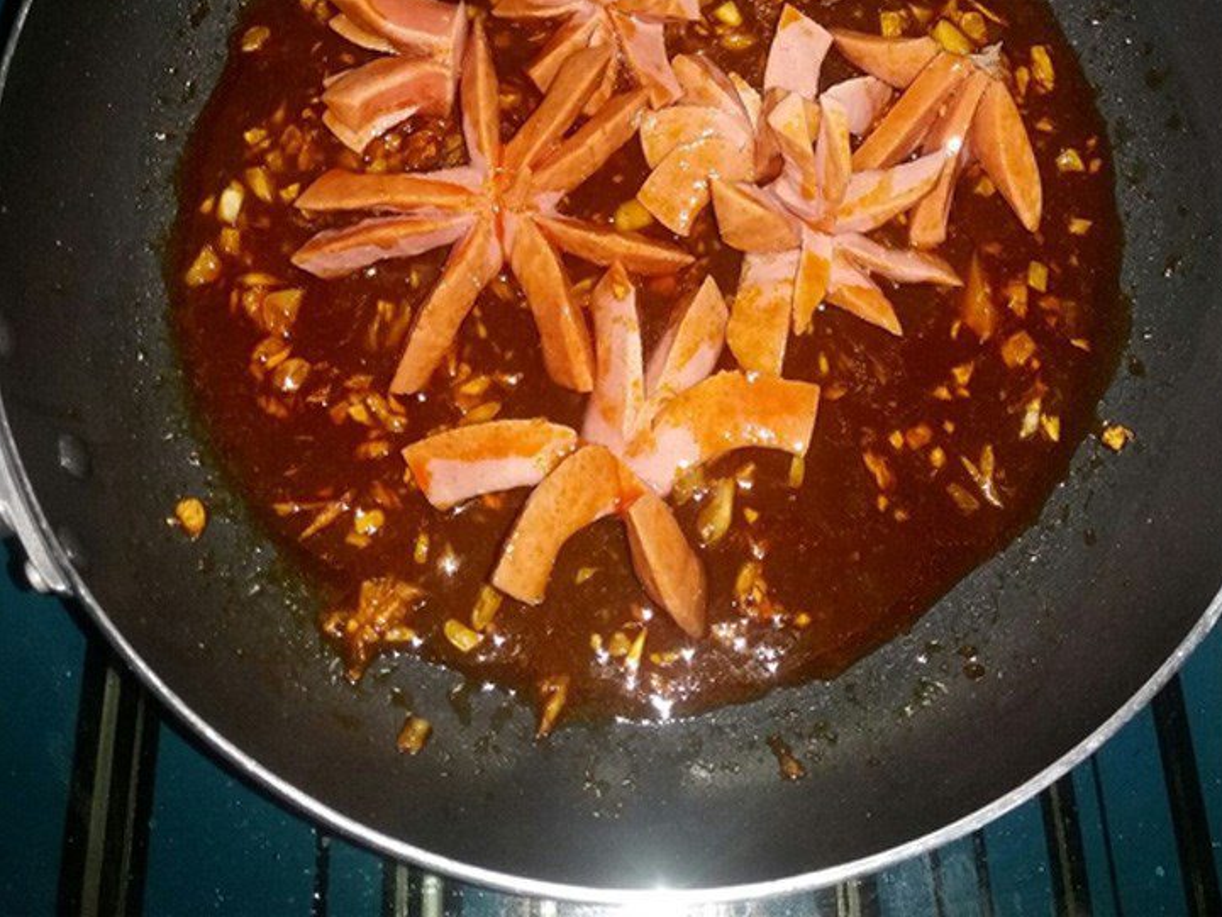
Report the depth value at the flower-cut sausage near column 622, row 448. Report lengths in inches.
15.3 inches or so.
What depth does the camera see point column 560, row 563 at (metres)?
About 0.389 metres.
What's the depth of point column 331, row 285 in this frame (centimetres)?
Its depth is about 40.4 centimetres.
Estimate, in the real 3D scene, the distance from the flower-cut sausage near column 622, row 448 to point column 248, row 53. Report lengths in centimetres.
Roughly 12.4 centimetres in a straight line.
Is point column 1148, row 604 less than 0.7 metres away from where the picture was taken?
yes
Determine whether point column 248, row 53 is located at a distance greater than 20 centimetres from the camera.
yes
